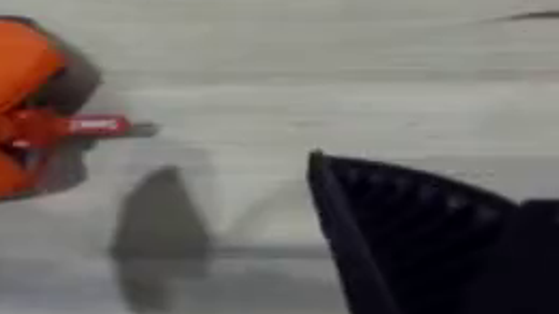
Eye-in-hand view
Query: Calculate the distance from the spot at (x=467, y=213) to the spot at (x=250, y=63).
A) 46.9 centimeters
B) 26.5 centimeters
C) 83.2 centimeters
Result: B
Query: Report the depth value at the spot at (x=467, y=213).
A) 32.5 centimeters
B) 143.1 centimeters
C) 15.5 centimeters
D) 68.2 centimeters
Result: C
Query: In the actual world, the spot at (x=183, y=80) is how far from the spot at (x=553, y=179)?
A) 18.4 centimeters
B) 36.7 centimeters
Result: A
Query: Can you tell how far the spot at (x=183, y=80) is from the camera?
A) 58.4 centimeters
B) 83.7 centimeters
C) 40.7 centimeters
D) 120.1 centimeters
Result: C
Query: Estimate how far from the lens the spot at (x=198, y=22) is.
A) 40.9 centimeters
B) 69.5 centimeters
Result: A
